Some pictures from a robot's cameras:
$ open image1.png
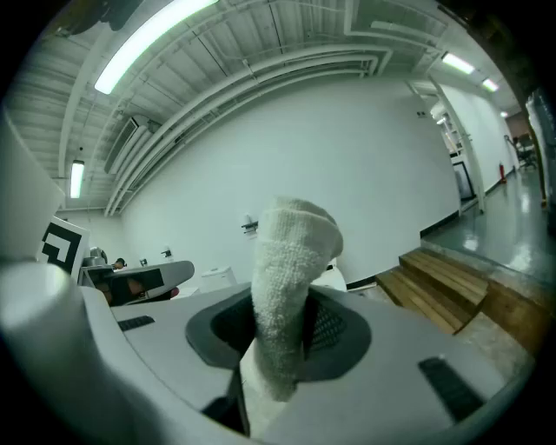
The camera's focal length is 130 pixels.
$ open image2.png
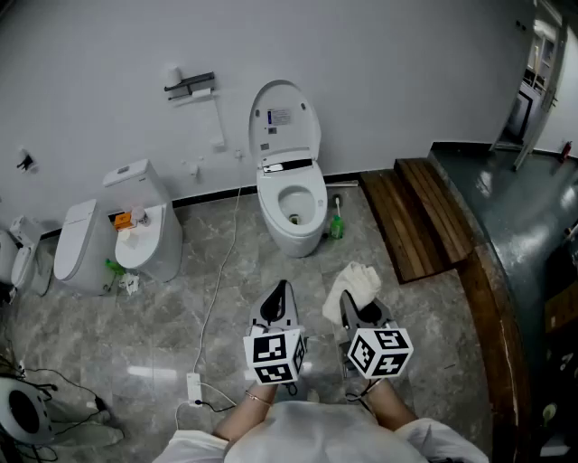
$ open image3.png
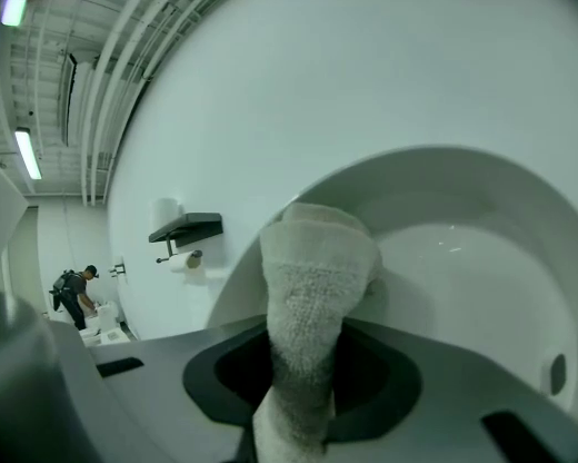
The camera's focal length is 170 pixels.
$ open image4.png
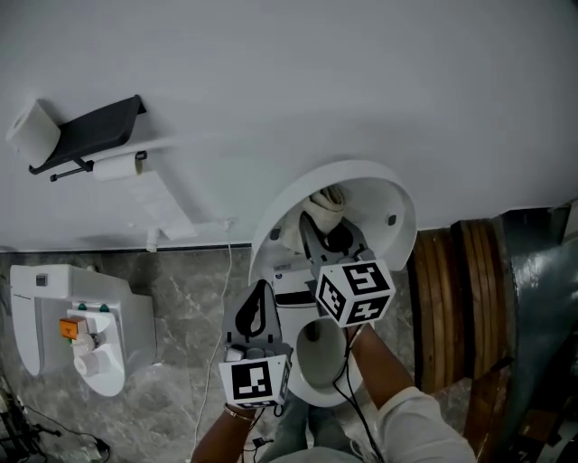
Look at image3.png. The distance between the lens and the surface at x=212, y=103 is 1.4ft.
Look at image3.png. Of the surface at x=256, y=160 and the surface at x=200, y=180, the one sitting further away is the surface at x=200, y=180.
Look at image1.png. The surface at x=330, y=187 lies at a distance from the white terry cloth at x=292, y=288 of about 4.4ft.
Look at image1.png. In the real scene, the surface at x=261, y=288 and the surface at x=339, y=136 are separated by 5.3ft, point to point.
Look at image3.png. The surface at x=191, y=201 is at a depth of 1.5ft.
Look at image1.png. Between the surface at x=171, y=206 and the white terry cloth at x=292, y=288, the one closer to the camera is the white terry cloth at x=292, y=288.
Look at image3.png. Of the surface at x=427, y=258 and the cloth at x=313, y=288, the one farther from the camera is the surface at x=427, y=258.
